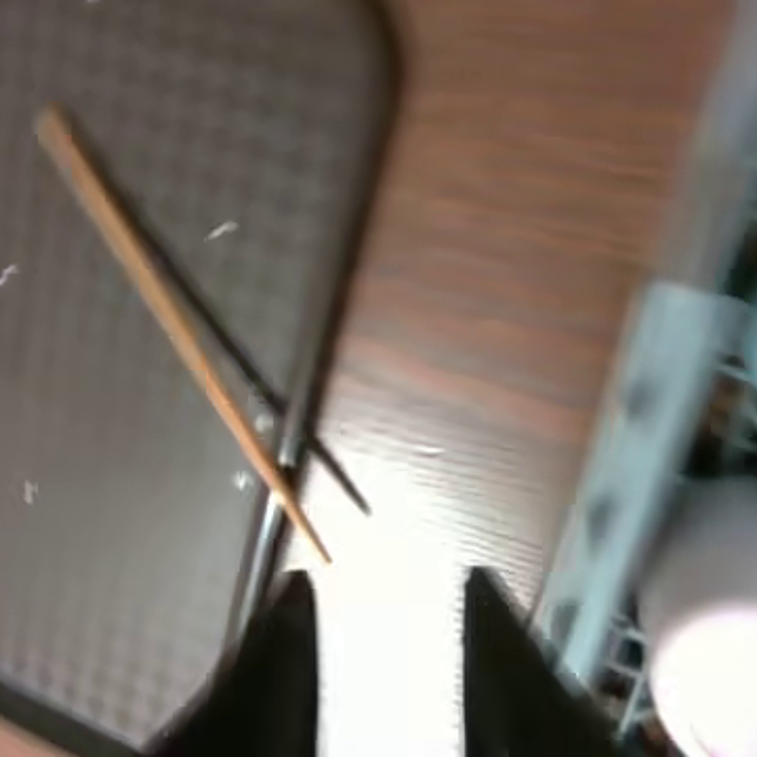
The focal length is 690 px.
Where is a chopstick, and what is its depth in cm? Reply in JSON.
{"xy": [64, 150], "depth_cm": 31.5}
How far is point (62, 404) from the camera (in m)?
0.342
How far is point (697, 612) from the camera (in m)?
0.176
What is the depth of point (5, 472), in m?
0.361
